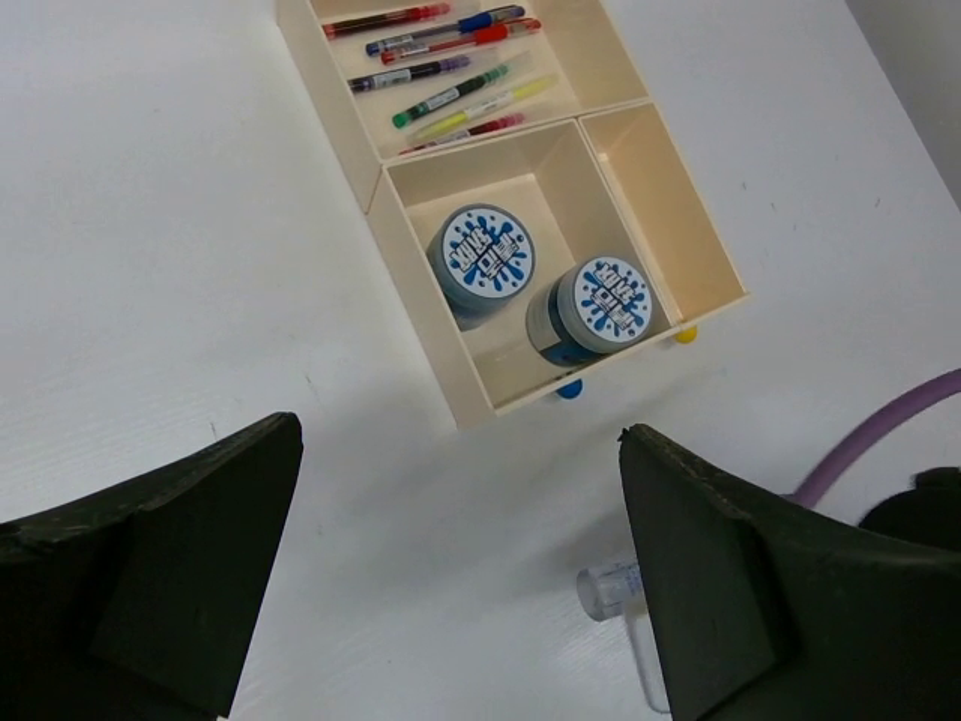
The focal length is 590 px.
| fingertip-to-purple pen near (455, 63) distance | 16.0 inches |
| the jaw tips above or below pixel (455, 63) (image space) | below |
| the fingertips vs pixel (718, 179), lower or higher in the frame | lower |
